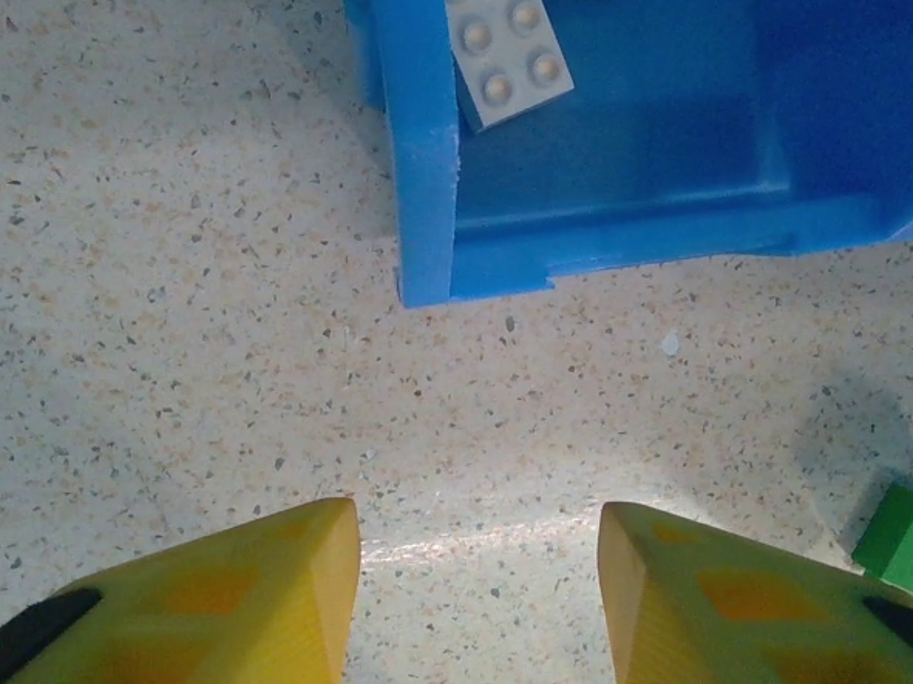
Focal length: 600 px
Distance from the end of the fingers to the blue tray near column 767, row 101, please. [mm] Reply in plain English. Answer: Straight-line range from the fingertips to the blue tray: 191 mm.
Which side would I find the green brick on relative to my fingers, left or right? Use a full sentence. Answer: In this image, the green brick sits on the gripper's right.
Q: Based on the wrist camera image, which vertical direction must the end effector shift to point directly at the green brick? Use a full sentence. Answer: In this camera frame, the fingers aim at the green brick once they move down.
Along the approach axis only, how far from the fingertips to the green brick (mm)? Use a full sentence. Answer: Moving straight along its axis, the tool tip reaches the level of the green brick after 109 mm.
